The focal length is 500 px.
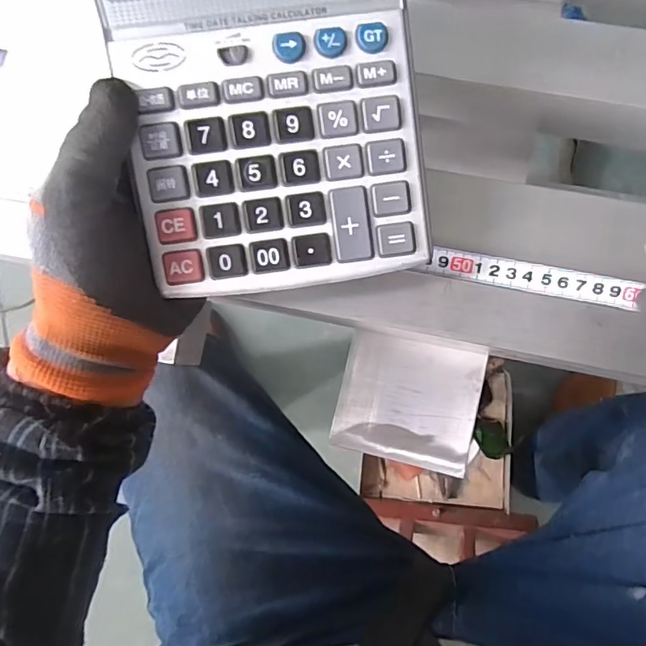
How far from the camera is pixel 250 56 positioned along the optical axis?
247mm

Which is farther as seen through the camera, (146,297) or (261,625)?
(261,625)

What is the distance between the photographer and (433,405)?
35.5 cm

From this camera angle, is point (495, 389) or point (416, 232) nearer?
point (416, 232)

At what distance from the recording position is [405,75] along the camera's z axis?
244 mm

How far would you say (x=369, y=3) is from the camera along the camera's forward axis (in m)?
0.240

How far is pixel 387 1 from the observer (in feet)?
0.784

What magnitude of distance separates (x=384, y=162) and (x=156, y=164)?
11.3 cm

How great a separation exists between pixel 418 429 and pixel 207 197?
0.213 meters

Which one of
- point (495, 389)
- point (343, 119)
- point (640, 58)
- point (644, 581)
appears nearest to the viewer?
point (343, 119)

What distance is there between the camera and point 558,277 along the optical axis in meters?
0.281

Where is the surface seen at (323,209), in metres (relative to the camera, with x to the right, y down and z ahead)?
(0.002, -0.058, 0.255)

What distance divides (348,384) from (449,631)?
206mm

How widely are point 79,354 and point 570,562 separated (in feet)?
1.369

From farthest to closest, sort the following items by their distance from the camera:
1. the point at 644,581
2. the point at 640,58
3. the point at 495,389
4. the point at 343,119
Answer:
the point at 495,389, the point at 644,581, the point at 640,58, the point at 343,119

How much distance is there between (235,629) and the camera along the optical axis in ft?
1.388

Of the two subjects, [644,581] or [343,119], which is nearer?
[343,119]

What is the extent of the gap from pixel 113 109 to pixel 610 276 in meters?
0.273

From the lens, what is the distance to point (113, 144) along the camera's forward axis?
242 millimetres

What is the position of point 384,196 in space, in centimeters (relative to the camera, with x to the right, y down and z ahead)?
(3.2, -6.5, 25.3)

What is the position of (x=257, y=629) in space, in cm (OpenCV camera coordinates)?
(-5.2, 25.3, 42.5)

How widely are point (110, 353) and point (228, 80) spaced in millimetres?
147

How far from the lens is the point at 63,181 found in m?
0.231
